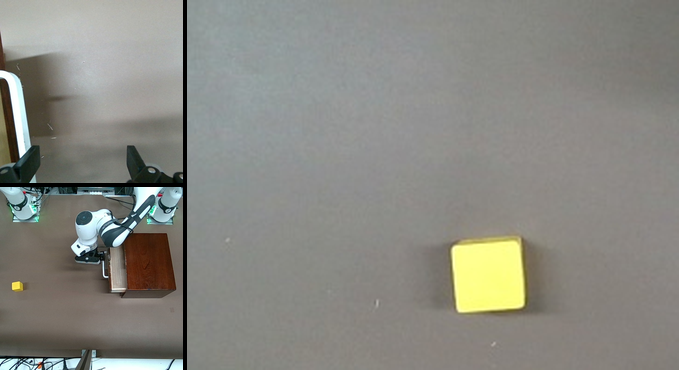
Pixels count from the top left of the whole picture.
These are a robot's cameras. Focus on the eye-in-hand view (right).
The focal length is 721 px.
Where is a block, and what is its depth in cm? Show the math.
Pixel: (486, 277)
Endpoints: (451, 278), (527, 273)
Apparent span = sqrt((527 - 451)^2 + (278 - 273)^2) = 76 px
True span ≈ 5.5 cm
Depth = focal length * true span / apparent span = 721 * 5.5 / 76 = 52.2 cm
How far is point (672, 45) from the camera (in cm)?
53.9
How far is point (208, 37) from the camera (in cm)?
55.6
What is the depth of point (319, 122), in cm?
56.0
